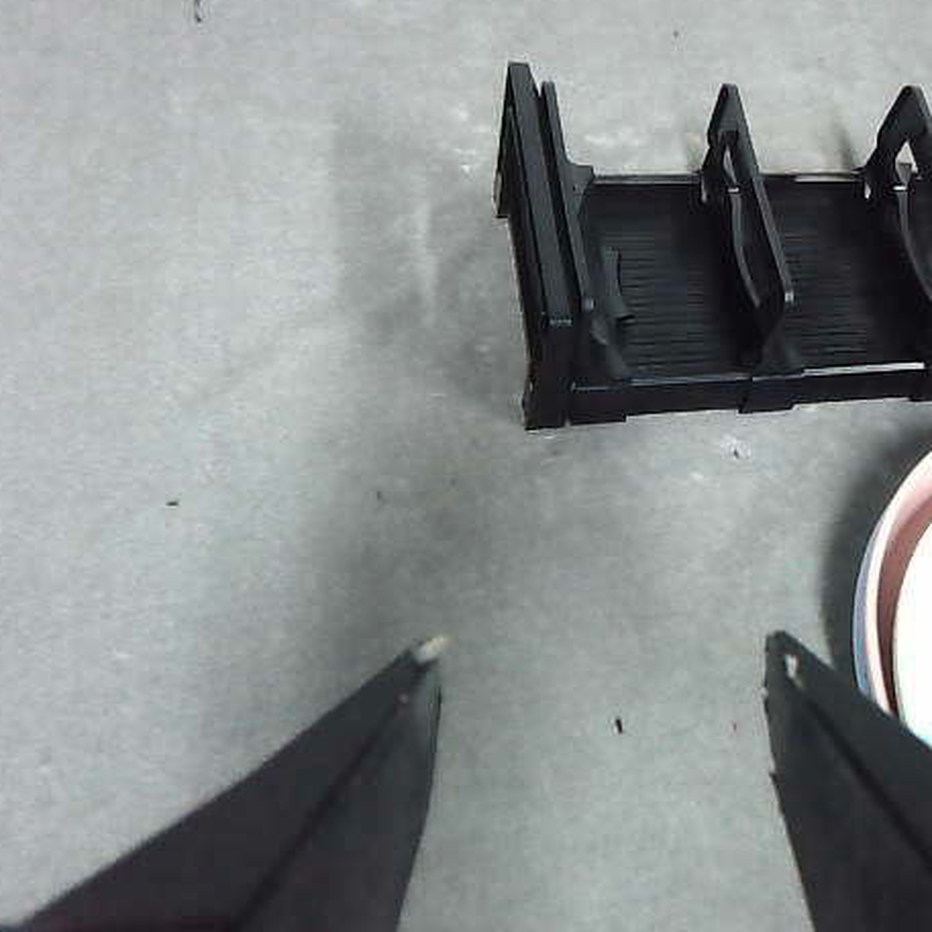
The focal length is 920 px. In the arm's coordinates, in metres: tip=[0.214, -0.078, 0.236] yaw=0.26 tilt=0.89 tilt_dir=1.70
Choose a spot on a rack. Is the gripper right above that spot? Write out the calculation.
Rack: pixel (727, 284)
Going straight down, the gripper lands at: (506, 853)
Offset right in the image ~ 0.085 m
Offset up in the image ~ 0.231 m
Image right, in the arm's axes = (cos(yaw), sin(yaw)) = (cos(0.26), sin(0.26)) = (0.966, 0.257)
Image up, in the arm's axes = (-sin(yaw), cos(yaw)) = (-0.257, 0.966)
Move = offset right * image right + offset up * image up = 0.085 * (0.966, 0.257) + 0.231 * (-0.257, 0.966) = (0.023, 0.245) m
Target = tip + move = (0.214, -0.078) + (0.023, 0.245) = (0.237, 0.167) m
Distance to move = sqrt(0.023**2 + 0.245**2) = 0.246 m
Lined up (within 0.02 m)? 0.246 >= 0.02, so no
